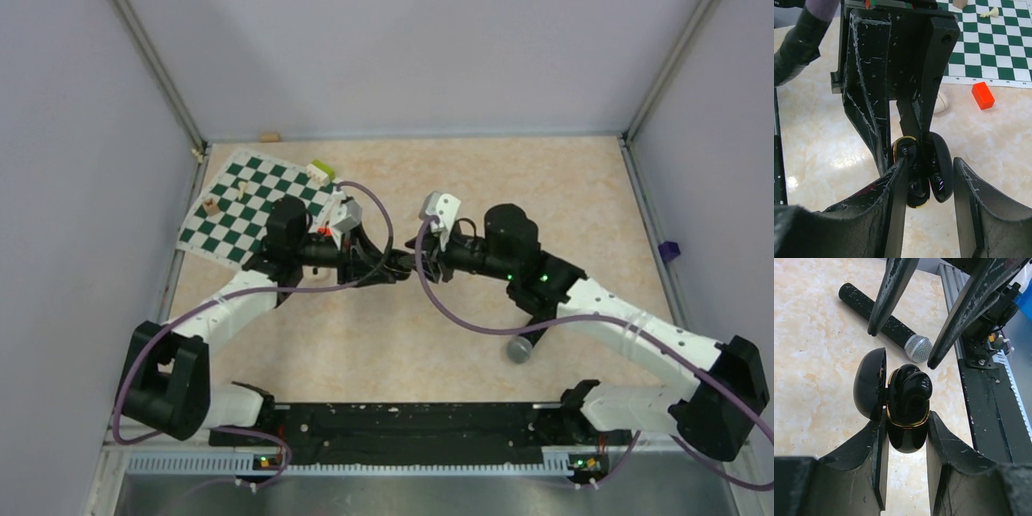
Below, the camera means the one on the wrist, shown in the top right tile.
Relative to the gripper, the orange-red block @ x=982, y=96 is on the right.
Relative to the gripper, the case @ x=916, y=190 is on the left.
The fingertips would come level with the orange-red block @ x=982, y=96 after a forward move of 26.8 centimeters.
